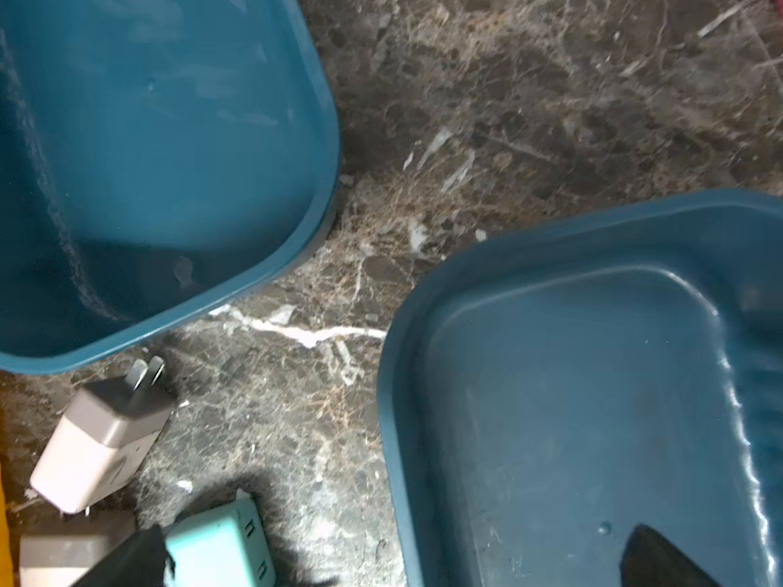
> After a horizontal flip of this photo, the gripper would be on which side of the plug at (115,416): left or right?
Left
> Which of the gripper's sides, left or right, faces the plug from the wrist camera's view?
Left
